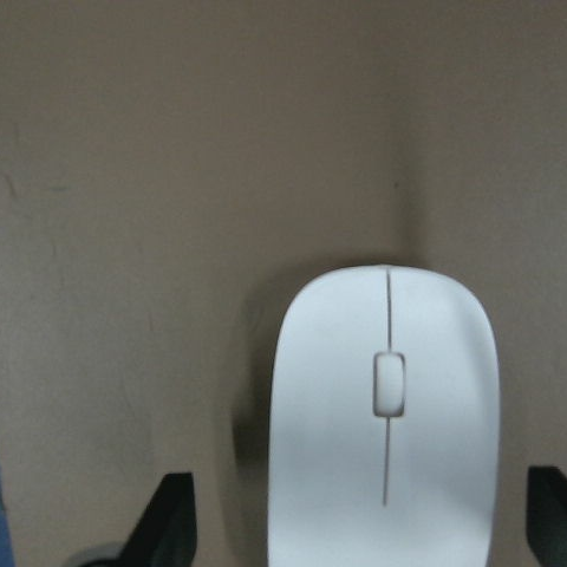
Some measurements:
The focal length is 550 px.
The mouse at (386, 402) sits 13.3cm from the camera.
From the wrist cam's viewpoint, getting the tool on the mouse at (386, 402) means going up.
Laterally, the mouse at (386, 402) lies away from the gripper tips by 0.5cm to the right.
